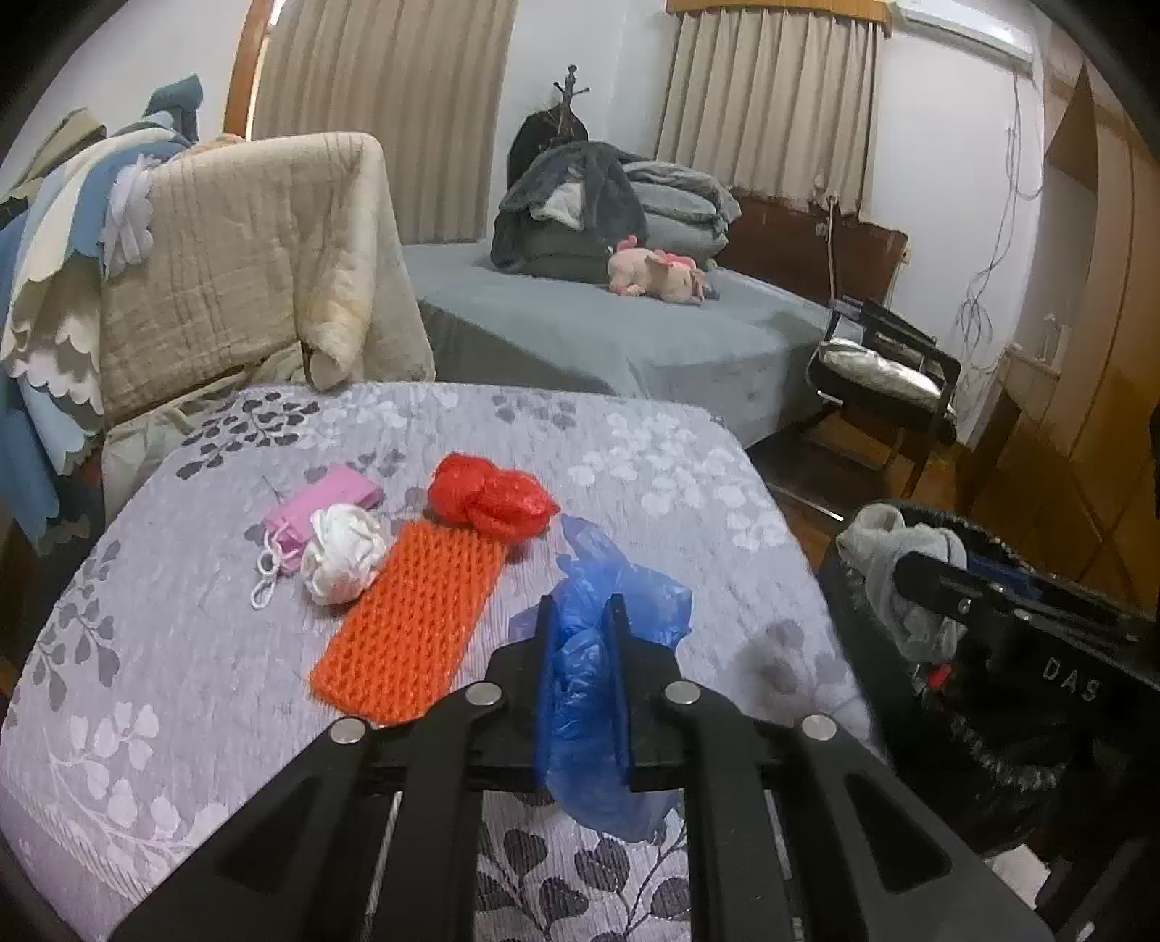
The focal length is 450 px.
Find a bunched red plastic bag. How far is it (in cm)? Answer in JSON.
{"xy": [489, 496], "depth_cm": 26.5}
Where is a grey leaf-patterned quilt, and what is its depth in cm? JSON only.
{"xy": [217, 651], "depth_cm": 17.4}
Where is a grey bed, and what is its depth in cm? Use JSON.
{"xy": [616, 335], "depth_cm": 78.7}
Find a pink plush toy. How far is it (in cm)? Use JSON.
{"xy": [657, 273], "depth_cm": 117.4}
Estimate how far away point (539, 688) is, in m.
0.079
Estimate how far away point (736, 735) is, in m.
0.062
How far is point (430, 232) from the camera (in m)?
2.184
